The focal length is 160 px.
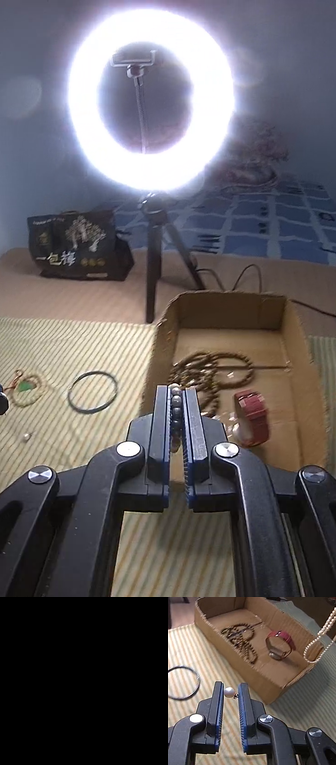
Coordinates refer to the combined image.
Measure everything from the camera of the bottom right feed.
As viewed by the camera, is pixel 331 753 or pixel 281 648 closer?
pixel 331 753

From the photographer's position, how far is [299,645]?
1.199 feet

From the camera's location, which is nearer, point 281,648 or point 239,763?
point 239,763

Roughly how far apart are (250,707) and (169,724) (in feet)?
0.600

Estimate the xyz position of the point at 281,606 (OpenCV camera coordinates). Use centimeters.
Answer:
(10.1, -23.9, 48.7)

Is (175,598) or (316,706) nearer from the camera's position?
(316,706)

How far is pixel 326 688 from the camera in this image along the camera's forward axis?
34.4 centimetres

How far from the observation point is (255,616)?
41.0 cm

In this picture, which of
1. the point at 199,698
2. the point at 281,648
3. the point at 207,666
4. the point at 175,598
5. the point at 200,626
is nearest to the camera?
the point at 199,698

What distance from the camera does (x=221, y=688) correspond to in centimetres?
11.4

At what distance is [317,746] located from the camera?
69mm

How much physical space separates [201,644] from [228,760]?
23.2 cm

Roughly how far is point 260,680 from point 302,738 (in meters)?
0.177

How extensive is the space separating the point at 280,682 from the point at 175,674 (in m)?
0.196

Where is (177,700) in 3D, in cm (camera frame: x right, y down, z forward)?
(-11.9, 3.7, 24.6)

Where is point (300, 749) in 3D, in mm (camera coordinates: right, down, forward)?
(26, 36, 77)

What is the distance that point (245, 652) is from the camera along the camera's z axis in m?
0.333

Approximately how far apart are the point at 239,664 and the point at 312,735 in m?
0.211

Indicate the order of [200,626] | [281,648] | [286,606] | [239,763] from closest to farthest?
[239,763], [200,626], [281,648], [286,606]

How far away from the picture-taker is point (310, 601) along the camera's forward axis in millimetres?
1374

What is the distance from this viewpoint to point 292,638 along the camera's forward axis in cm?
37.0

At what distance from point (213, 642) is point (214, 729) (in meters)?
0.261

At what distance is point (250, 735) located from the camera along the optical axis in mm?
81
